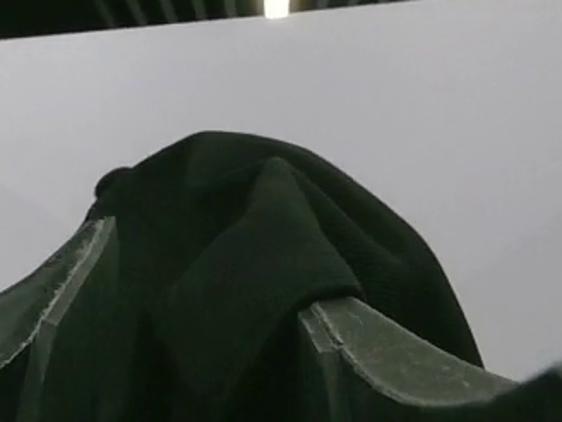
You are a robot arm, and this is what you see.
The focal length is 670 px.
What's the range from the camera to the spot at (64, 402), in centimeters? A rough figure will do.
9
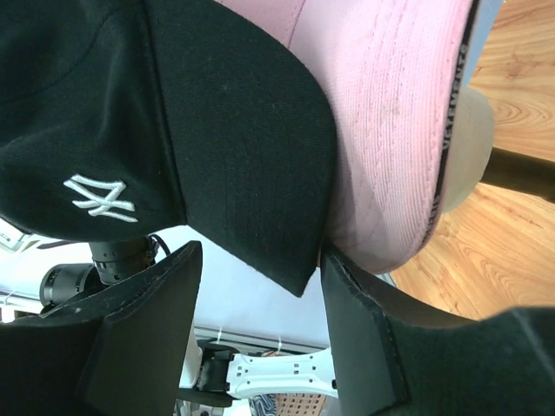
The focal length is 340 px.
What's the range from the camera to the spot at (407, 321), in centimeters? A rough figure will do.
6
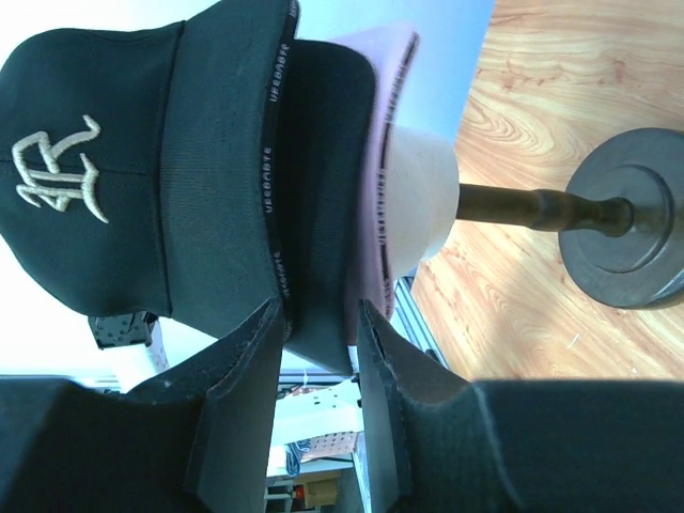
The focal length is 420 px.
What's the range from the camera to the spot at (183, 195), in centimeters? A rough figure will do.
17
